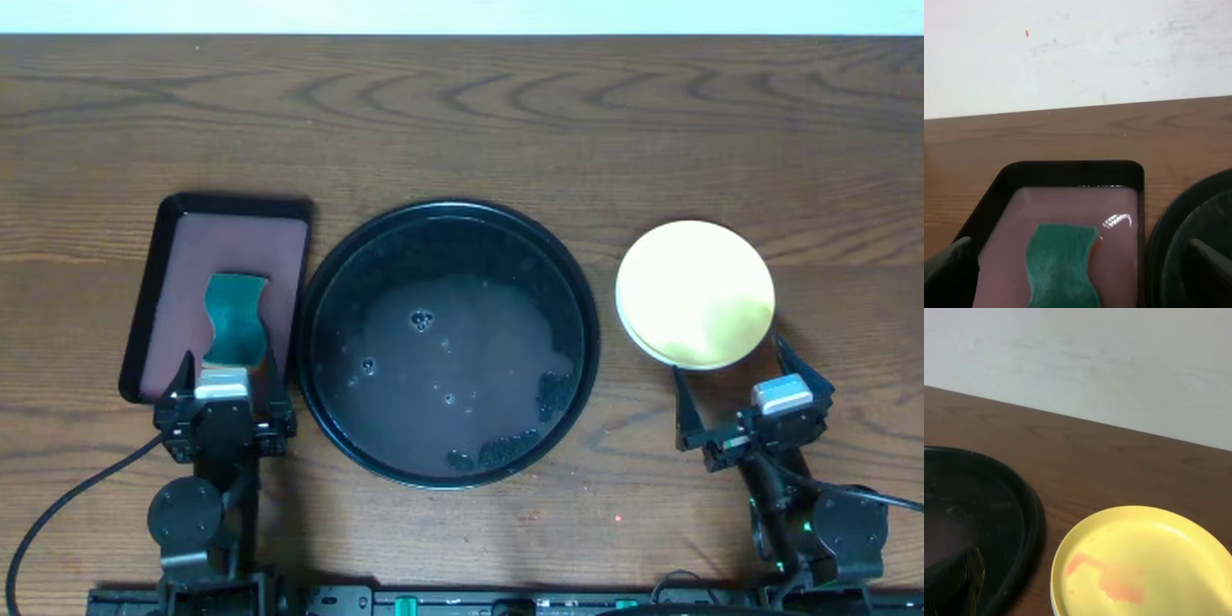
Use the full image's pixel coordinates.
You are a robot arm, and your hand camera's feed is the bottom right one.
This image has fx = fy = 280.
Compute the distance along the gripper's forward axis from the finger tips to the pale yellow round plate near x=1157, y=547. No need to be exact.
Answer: 0.18 m
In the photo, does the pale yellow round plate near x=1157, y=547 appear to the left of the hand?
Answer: no
